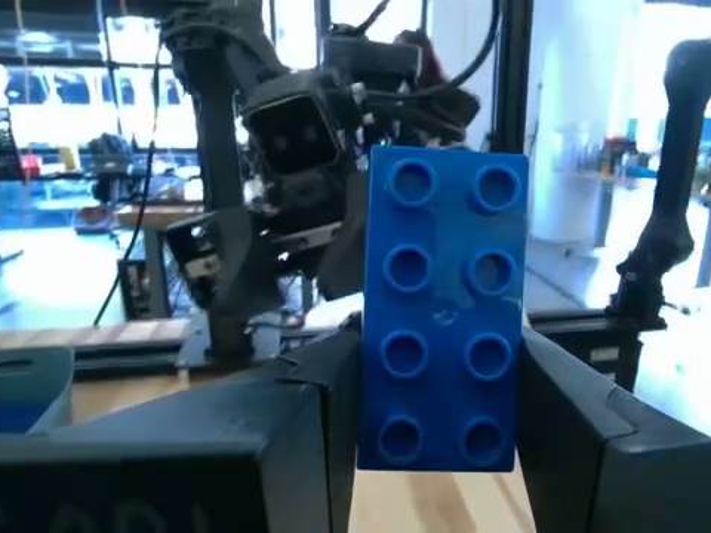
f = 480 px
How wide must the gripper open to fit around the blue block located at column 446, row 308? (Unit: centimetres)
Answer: 3.1 centimeters.
